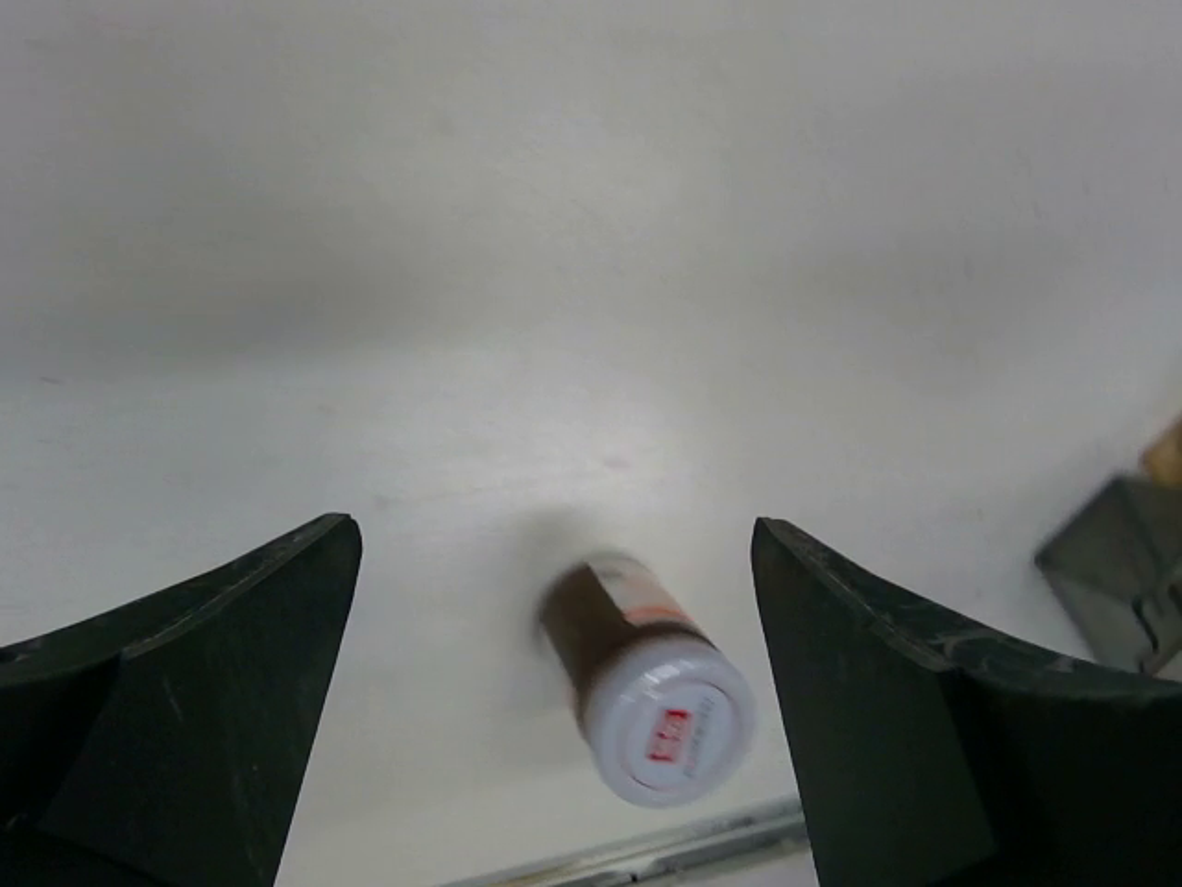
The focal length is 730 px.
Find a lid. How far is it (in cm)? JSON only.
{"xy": [671, 710], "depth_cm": 25.1}
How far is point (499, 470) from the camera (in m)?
0.314
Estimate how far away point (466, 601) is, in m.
0.325
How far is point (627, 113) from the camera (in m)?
0.291
